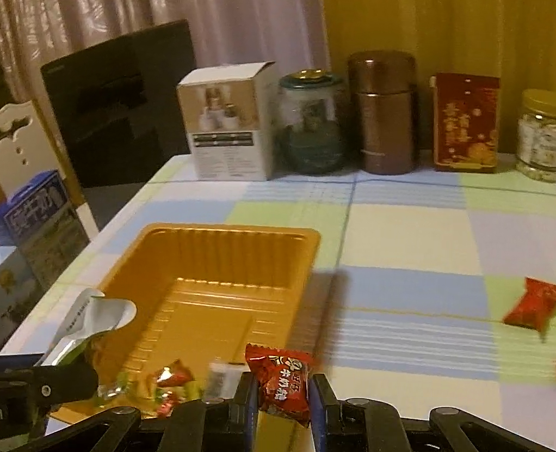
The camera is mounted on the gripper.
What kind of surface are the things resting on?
A pale, light-coloured tabletop
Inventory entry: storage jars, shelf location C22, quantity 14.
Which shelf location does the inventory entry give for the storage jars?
The storage jars are at shelf location C22.
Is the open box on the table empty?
No, there are several small items inside it.
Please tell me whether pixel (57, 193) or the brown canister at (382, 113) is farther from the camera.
pixel (57, 193)
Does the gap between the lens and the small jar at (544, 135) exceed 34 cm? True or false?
True.
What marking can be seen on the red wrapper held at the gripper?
It has pale, whitish lettering or print on it.
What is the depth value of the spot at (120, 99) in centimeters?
89.2
